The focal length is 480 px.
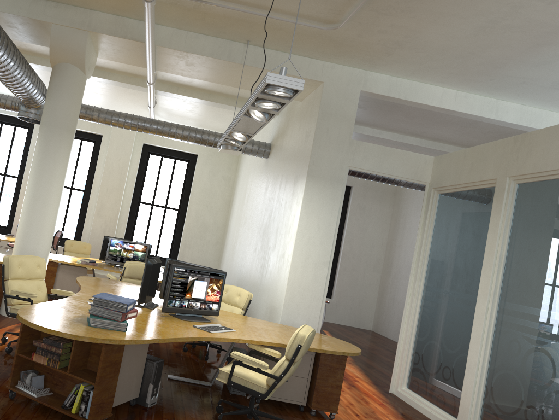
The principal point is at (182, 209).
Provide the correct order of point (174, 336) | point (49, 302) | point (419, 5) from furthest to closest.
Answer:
point (419, 5) → point (49, 302) → point (174, 336)

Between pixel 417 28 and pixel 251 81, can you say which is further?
pixel 251 81

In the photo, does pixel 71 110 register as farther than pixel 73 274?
No

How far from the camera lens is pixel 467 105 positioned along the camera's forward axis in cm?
703

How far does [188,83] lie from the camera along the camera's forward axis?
9.19m

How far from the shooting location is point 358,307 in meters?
13.8

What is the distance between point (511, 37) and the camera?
17.5 ft

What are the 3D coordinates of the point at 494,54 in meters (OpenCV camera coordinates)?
(3.73, -1.85, 5.79)

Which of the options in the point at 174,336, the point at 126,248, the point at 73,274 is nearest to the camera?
the point at 174,336

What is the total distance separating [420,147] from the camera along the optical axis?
9.86 m

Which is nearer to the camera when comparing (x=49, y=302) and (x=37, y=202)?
(x=49, y=302)

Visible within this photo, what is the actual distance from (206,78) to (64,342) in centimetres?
518

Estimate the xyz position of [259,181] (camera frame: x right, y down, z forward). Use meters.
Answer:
(1.61, -0.59, 10.15)

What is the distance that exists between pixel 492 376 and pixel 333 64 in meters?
4.39

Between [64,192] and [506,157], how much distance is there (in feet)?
55.2

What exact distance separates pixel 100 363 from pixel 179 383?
193cm

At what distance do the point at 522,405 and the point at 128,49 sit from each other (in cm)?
641

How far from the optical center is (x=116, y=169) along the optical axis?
13358mm

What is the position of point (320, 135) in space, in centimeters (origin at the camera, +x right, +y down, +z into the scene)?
(196, -105, 688)

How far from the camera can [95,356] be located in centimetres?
395

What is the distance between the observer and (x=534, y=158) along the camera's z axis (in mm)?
5053

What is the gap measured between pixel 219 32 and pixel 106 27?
1.57m

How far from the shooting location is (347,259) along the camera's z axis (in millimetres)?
13878
